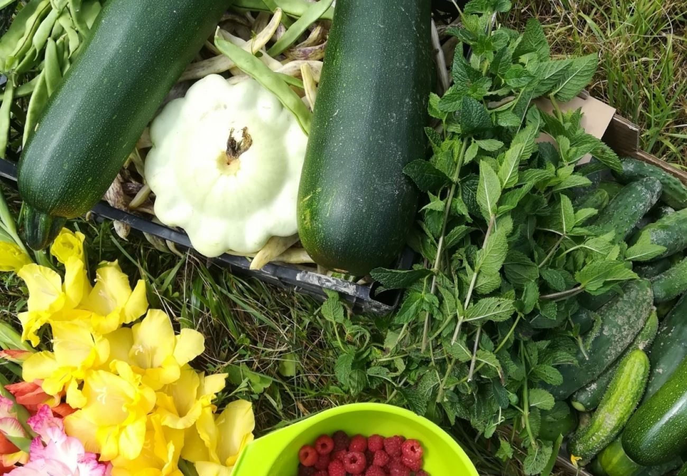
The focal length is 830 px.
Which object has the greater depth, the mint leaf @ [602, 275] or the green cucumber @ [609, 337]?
green cucumber
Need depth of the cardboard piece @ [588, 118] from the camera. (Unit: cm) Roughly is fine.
92
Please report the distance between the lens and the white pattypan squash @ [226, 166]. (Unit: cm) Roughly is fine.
83
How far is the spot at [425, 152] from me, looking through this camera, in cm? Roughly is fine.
81
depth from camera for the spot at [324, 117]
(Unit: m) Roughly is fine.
0.80
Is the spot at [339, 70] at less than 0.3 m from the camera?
no
